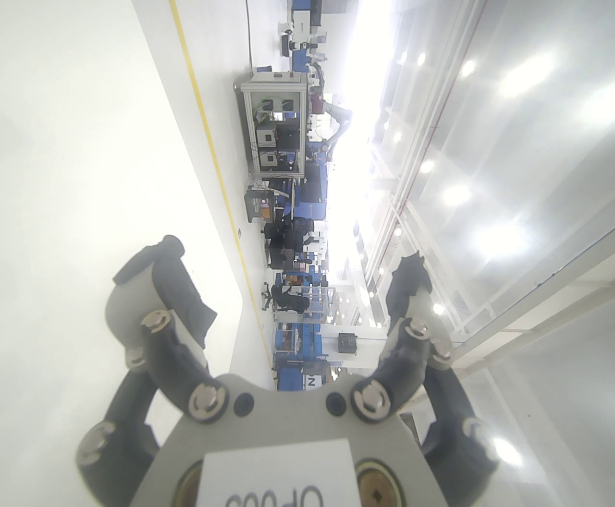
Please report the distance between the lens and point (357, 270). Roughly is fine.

About 8.4 metres

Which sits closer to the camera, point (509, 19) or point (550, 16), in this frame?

Point (550, 16)

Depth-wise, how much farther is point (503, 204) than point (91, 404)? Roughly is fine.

About 4.6 metres

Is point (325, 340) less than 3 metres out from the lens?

No

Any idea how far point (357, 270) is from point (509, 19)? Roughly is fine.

About 7.4 metres

